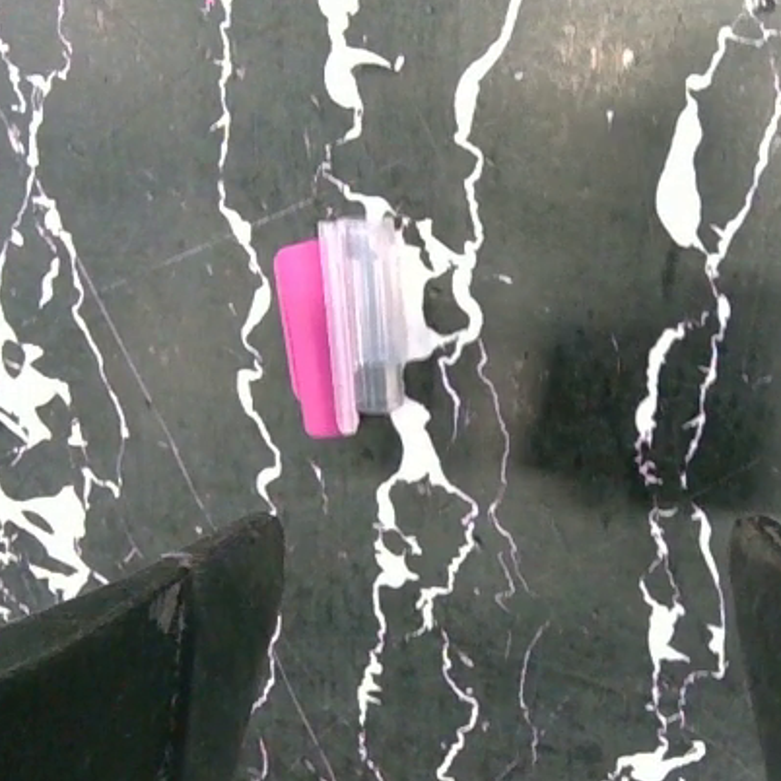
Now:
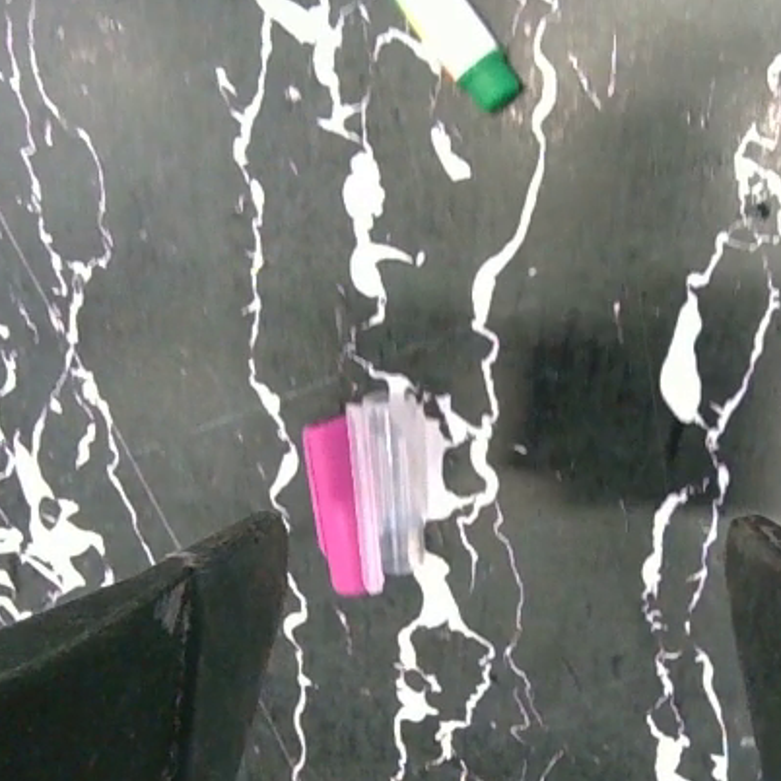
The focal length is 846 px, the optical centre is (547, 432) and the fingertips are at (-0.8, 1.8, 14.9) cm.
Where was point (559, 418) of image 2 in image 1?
[547, 243]
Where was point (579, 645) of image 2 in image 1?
[568, 501]
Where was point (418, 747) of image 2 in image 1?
[398, 616]
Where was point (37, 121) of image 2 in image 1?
out of view
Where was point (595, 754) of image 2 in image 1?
[584, 624]
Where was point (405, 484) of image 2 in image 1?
[383, 319]
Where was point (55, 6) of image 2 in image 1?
out of view
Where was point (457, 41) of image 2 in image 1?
out of view
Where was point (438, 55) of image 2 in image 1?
out of view
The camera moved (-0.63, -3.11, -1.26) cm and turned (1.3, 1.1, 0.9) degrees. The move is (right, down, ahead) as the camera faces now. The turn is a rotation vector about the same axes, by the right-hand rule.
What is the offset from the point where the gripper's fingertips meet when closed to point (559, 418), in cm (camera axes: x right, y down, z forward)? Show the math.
In image 1: (547, 243)
Lens distortion: small
Corrected for the turn = (547, 243) rotated by (-1.3, -1.1, -0.9) degrees = (528, 263)
Parallax in y = 263 - 418 = -155 px
Pixels from centre = 263 - 432 = -169 px
Depth = (focal length * move down - pixels from centre * move ahead) / parallax = (846 * (-3.11) - (-169) * (-1.26)) / (-155) = (-2631.06 - 212.94) / (-155) = -2844 / (-155) = 18.3 cm
Right of the camera = (x - centre x) * depth / focal length = (559 - 547) * 18.3 / 846 = 0.3 cm
Down from the camera = (y - centre y) * depth / focal length = (418 - 432) * 18.3 / 846 = -0.3 cm
Offset = (right, down, depth) - fingertips = (0.3, -0.3, 18.3) - (-0.8, 1.8, 14.9) = (1.1, -2.1, 3.4) cm
Is that point where the fingertips would close? no
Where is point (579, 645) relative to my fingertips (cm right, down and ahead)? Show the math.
In image 1: (568, 501)
Lens distortion: small
Corrected for the turn = (568, 501) rotated by (-1.3, -1.1, -0.9) degrees = (553, 520)
Parallax in y = 520 - 645 = -125 px
Pixels from centre = 520 - 432 = 88 px
Depth = (focal length * move down - pixels from centre * move ahead) / parallax = (846 * (-3.11) - 88 * (-1.26)) / (-125) = (-2631.06 - (-110.88)) / (-125) = -2520.18 / (-125) = 20.2 cm
Right of the camera = (x - centre x) * depth / focal length = (579 - 547) * 20.2 / 846 = 0.8 cm
Down from the camera = (y - centre y) * depth / focal length = (645 - 432) * 20.2 / 846 = 5.1 cm
Offset = (right, down, depth) - fingertips = (0.8, 5.1, 20.2) - (-0.8, 1.8, 14.9) = (1.6, 3.3, 5.3) cm
Is that point where the fingertips would close? no
